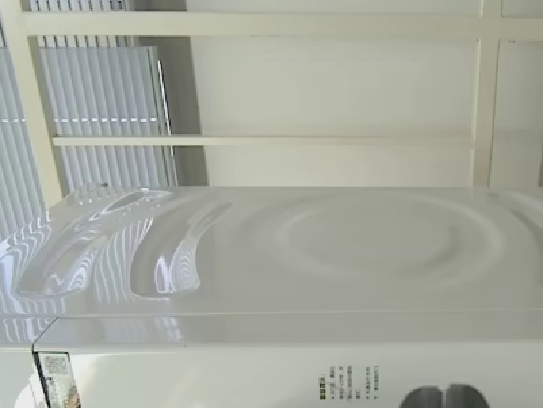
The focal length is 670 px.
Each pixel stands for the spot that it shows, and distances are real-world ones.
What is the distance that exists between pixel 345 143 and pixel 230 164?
21.2cm

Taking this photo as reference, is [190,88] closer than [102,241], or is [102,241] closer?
[102,241]

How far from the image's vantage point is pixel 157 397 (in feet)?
1.631

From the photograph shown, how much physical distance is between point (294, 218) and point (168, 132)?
0.587 meters

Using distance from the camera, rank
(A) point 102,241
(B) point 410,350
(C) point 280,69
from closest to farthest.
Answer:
(B) point 410,350
(A) point 102,241
(C) point 280,69

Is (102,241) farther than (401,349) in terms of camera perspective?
Yes

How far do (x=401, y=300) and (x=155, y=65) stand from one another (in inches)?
31.64

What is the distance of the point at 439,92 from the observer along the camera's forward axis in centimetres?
112.5

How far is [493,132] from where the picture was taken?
1128 mm

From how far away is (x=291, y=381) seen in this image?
0.479 meters

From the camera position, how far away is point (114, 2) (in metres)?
1.206

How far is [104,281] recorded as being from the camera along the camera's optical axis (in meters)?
0.601

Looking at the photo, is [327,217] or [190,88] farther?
[190,88]

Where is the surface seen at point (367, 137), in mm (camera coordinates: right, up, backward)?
(166, 113, -1146)

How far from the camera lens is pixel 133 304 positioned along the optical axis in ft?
1.823

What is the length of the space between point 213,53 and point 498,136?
50.2cm

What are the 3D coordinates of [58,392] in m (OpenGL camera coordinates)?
(-0.152, -0.138, -0.506)

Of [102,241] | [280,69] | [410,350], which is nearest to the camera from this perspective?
[410,350]

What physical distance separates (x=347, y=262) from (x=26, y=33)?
796mm

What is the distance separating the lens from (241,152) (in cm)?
122.2

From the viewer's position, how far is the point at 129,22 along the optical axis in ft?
3.799

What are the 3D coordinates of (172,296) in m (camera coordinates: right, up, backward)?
(-0.078, -0.077, -0.563)

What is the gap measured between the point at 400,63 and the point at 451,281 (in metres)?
0.666
